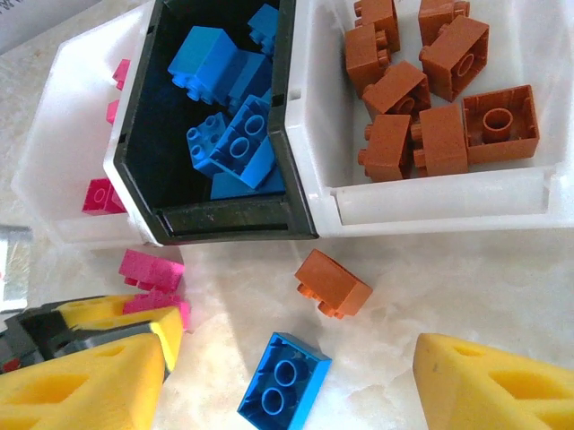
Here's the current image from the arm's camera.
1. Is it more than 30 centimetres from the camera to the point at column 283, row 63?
nope
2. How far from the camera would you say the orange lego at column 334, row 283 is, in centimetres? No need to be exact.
approx. 18 centimetres
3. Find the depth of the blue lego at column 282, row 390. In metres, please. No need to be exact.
approx. 0.19 metres
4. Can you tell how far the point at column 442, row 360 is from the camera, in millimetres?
approx. 79 millimetres
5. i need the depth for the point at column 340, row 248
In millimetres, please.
approx. 220 millimetres
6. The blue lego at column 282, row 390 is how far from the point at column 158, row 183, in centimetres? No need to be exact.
approx. 15 centimetres
